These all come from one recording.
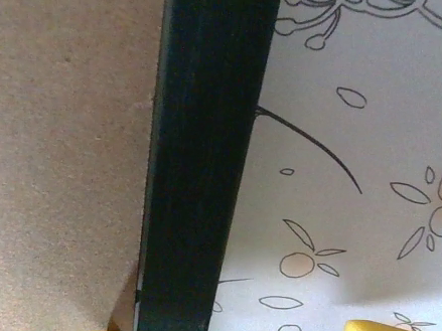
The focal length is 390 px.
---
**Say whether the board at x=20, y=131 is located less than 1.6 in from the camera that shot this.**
No.

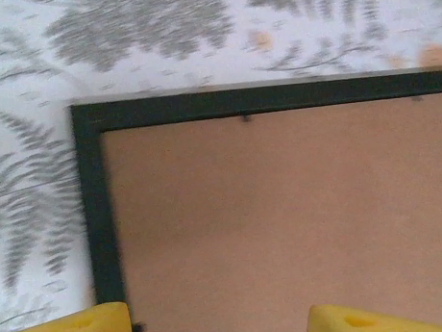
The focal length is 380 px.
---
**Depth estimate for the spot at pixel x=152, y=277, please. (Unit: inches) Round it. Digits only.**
8

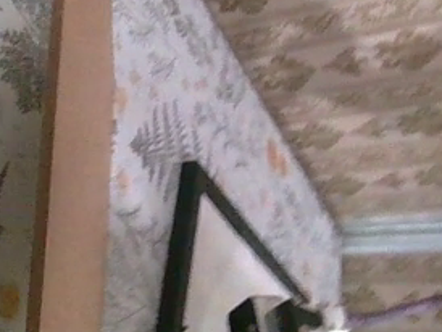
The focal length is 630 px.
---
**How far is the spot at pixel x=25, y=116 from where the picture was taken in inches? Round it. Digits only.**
13

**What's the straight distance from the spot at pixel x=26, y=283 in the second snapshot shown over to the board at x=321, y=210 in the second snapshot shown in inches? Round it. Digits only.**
7

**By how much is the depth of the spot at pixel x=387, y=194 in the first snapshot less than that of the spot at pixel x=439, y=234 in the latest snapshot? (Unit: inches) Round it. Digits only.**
37

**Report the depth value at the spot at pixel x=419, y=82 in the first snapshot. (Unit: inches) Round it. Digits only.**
3

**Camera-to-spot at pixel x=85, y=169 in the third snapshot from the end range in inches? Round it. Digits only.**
3

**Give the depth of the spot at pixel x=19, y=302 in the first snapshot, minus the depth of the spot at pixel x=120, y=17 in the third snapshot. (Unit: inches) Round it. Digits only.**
-14

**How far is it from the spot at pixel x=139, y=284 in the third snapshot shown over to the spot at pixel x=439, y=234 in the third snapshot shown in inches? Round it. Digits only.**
28

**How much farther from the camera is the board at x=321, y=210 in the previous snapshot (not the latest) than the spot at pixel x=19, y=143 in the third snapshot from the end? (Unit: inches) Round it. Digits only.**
6

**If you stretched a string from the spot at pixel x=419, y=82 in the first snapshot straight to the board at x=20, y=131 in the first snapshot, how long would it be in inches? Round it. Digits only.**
3

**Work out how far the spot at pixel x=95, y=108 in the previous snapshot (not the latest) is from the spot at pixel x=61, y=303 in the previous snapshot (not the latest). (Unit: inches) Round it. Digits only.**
4

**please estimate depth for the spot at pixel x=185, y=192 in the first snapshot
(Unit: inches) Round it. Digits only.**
3

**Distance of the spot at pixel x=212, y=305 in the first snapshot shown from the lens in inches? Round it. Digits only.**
4

